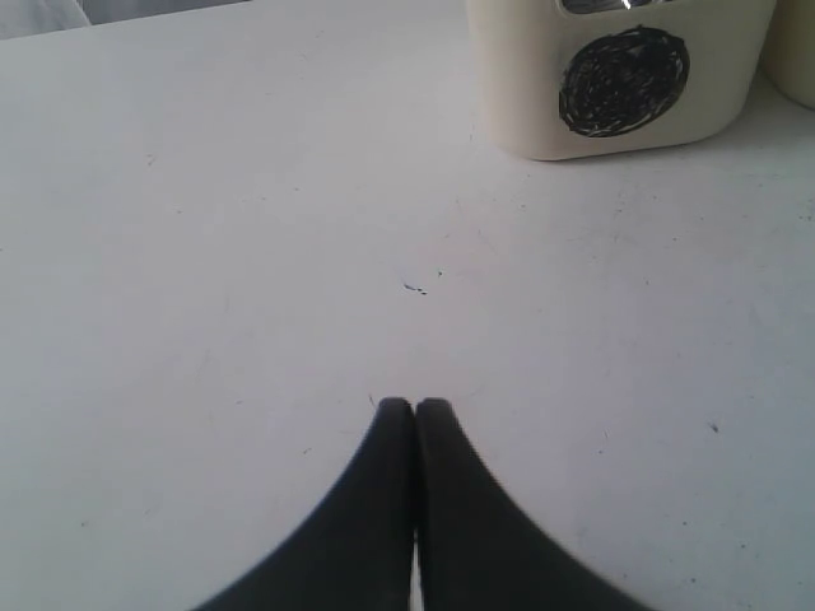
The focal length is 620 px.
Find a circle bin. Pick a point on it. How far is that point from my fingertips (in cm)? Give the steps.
Where the fingertips would meet: at (413, 444), depth ~ 12.0 cm
Circle bin: at (512, 89), depth ~ 34.3 cm
Ahead = object depth - fingertip depth = 34.3 - 12.0 = 22.3 cm
Right of the fingertips ~ 5.7 cm
Down from the fingertips ~ -13.4 cm
Total distance = sqrt(ahead**2 + right**2 + down**2) = sqrt(22.3**2 + 5.7**2 + (-13.4)**2) = 26.6 cm
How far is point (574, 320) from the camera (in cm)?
29.0
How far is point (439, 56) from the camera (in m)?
0.501
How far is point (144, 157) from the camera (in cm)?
45.8
